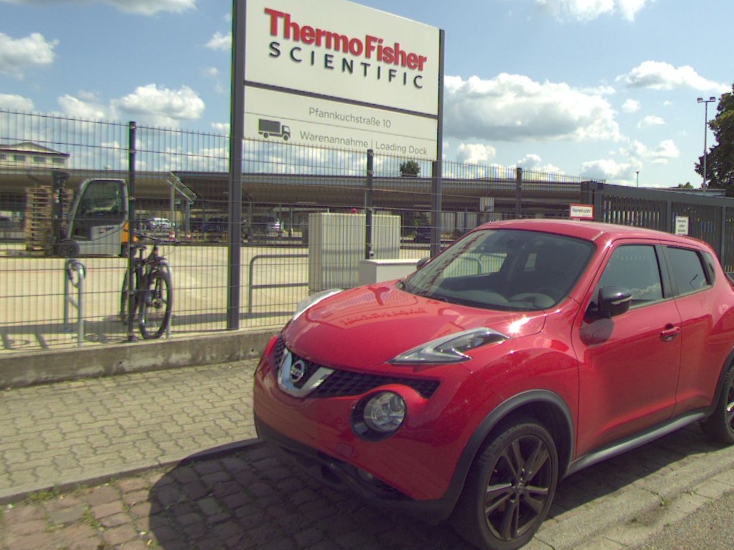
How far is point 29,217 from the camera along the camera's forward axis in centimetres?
2001

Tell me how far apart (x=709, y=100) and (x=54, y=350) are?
3924 cm

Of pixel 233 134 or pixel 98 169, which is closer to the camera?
pixel 233 134

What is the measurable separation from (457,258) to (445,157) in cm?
355

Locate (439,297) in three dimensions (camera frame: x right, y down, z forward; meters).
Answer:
(0.42, 0.13, 3.59)

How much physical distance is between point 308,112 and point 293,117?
0.69ft

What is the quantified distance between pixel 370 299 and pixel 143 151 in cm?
304

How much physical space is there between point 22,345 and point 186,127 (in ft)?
8.84

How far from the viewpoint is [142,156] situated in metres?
5.72

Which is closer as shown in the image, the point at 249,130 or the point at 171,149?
the point at 171,149

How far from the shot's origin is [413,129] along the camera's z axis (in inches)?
350

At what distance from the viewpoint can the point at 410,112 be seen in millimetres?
8794

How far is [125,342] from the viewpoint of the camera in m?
6.89

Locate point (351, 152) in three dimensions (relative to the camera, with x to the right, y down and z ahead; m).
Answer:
(-0.16, -1.31, 6.90)

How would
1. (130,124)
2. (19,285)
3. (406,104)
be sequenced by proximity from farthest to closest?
1. (19,285)
2. (406,104)
3. (130,124)

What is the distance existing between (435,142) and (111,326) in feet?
16.0

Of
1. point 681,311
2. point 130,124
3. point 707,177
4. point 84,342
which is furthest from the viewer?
point 707,177

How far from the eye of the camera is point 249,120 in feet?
24.8

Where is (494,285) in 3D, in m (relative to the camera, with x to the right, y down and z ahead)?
(0.78, 0.07, 3.75)

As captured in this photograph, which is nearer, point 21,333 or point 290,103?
point 21,333

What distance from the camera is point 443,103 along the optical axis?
9124 millimetres

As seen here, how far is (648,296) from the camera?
4.17 metres

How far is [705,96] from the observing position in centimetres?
3565
